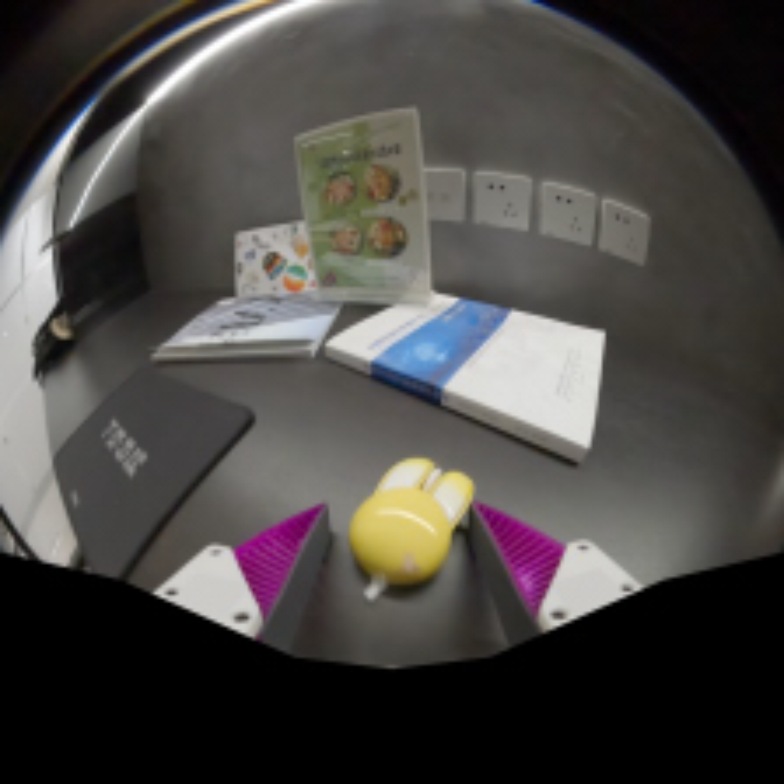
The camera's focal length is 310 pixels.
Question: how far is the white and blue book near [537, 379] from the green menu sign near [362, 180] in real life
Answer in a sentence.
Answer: distance from the green menu sign near [362, 180] to the white and blue book near [537, 379] is roughly 36.1 cm

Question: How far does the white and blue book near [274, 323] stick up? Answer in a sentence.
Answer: The white and blue book near [274, 323] rises 2.2 cm from the table.

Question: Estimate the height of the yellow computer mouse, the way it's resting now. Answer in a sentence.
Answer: The yellow computer mouse rises 5.0 cm from the table.

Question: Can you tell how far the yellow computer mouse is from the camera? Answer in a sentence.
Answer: From the lens, the yellow computer mouse is about 14.5 cm away.

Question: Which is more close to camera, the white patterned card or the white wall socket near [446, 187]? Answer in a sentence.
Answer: For the white patterned card versus the white wall socket near [446, 187], closer to the camera is the white wall socket.

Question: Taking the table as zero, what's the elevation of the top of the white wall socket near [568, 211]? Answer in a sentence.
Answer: Measured up from the table, the highest point of the white wall socket near [568, 211] is at 22.6 cm.

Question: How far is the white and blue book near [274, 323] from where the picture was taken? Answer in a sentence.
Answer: The depth at the white and blue book near [274, 323] is 43.9 cm.

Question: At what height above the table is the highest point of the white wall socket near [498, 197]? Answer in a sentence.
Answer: Measured up from the table, the highest point of the white wall socket near [498, 197] is at 22.7 cm.

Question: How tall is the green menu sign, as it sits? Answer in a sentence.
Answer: The green menu sign rises 30.0 cm from the table.

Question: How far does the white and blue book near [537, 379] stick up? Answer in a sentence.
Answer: The white and blue book near [537, 379] stands 3.3 cm high.

